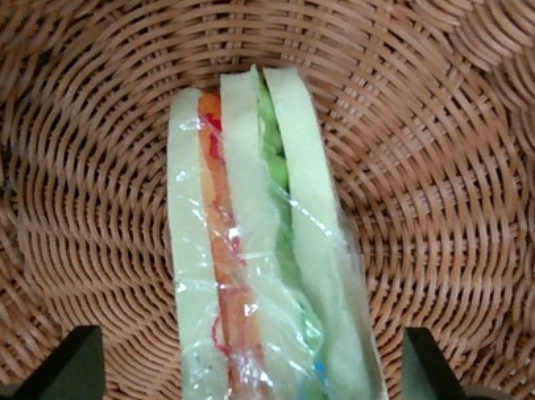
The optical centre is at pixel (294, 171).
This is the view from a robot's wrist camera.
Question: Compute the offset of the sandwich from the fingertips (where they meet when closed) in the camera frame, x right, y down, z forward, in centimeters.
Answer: (1.0, 0.5, -3.4)

